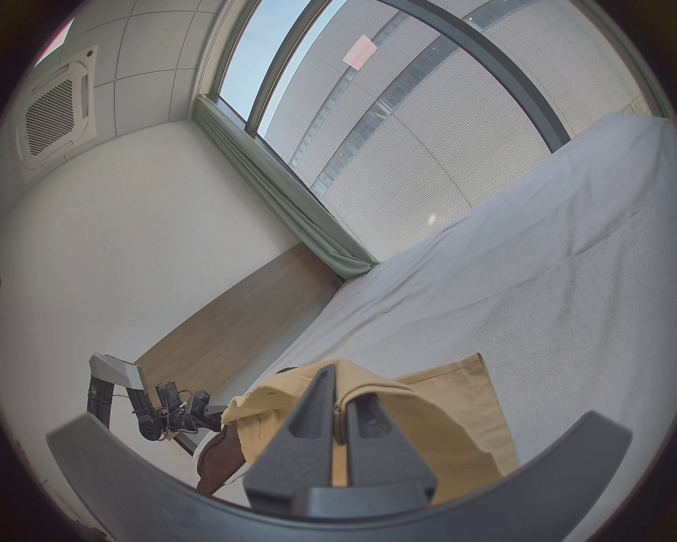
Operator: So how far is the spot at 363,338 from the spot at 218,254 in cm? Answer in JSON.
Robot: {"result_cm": 104}
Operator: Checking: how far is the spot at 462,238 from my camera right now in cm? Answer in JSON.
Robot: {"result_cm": 56}
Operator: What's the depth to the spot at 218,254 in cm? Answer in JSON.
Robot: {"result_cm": 105}
